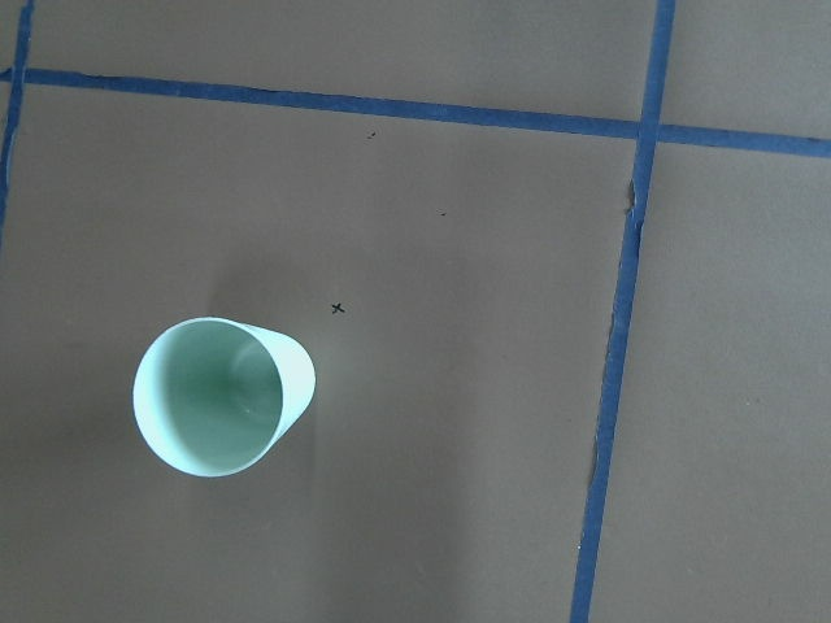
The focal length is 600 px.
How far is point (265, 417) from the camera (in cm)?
36.5
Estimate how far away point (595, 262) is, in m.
0.345
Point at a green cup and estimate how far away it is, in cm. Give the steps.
Location: (223, 386)
Edges: (200, 475), (240, 323)
Size in pixels = sqrt((240 - 200)^2 + (475 - 323)^2) = 157 px
Physical size ≈ 8.6 cm
Distance from the camera = focal length * physical size / size in pixels = 600 * 8.6 / 157 = 32.9 cm
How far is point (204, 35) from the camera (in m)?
0.376
